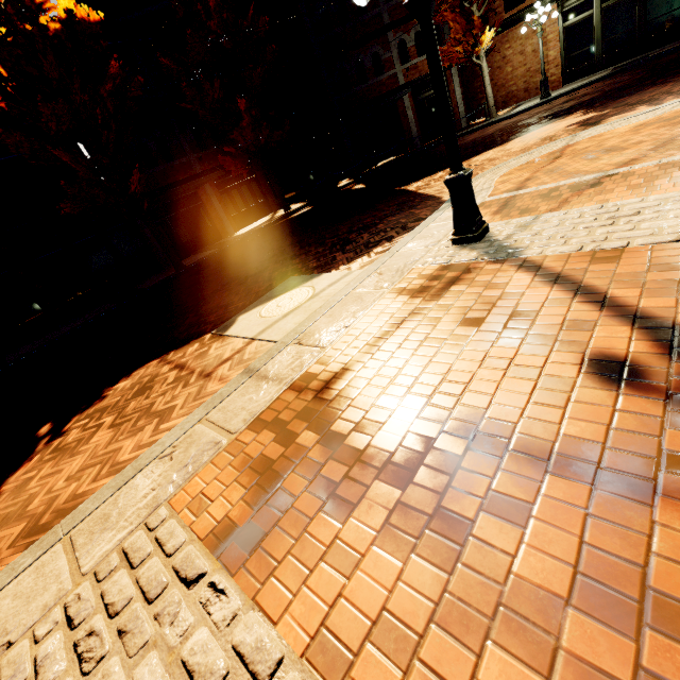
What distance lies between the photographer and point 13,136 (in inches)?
424

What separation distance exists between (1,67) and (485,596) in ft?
56.0

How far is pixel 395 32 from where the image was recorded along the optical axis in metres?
18.7

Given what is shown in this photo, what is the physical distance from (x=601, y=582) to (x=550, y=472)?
18.8 inches

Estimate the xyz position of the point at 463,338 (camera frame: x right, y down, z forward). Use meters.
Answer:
(1.03, -0.01, 2.83)

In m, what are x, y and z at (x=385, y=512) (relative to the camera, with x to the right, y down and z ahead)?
(0.24, 0.91, 1.80)

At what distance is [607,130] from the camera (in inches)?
281

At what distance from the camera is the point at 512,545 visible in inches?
57.5

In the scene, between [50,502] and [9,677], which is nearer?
[9,677]

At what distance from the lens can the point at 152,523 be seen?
7.78ft

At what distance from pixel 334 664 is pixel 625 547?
48.5 inches

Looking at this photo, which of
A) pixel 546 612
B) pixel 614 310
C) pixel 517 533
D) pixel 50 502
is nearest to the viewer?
pixel 546 612

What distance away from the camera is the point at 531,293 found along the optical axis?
2994 millimetres

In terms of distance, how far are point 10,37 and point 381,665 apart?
1704 cm

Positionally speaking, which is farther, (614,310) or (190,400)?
(190,400)

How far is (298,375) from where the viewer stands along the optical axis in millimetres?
3309

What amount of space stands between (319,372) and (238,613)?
1923 mm

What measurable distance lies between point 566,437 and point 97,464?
430 centimetres

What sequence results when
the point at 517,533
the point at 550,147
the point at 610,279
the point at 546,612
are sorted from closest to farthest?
the point at 546,612, the point at 517,533, the point at 610,279, the point at 550,147

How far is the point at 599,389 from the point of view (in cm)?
195

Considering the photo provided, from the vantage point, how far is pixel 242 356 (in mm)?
4586

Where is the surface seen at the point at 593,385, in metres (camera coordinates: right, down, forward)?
(1.48, 0.26, 1.98)

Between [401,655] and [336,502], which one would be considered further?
[336,502]
